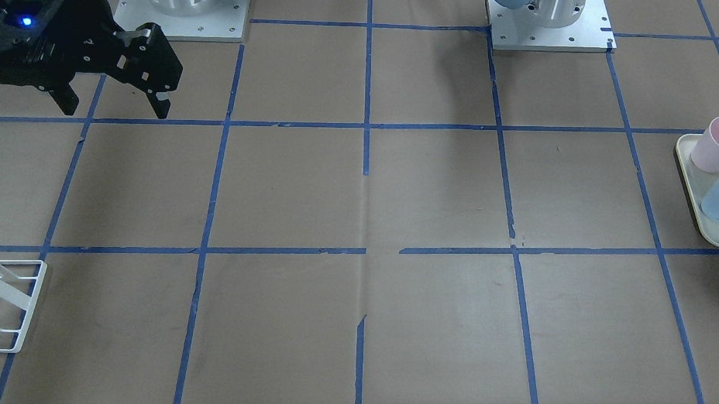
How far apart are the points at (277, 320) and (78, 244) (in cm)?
33.8
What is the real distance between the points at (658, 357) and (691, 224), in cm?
23.7
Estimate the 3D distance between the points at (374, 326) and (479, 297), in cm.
16.6
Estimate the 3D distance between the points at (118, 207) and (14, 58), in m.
0.557
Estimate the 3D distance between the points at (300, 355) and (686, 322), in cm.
58.1
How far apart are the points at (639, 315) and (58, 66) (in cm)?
80.4
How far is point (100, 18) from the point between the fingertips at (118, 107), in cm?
12.8
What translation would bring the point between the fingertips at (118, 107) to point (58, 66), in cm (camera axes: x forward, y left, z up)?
-16.2, -4.5, 1.0
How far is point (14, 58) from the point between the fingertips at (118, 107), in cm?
17.8
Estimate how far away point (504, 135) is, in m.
0.977
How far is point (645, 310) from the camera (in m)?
0.829
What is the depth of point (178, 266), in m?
0.829
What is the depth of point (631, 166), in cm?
95.3
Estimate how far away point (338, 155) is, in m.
0.942
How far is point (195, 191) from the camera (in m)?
0.894
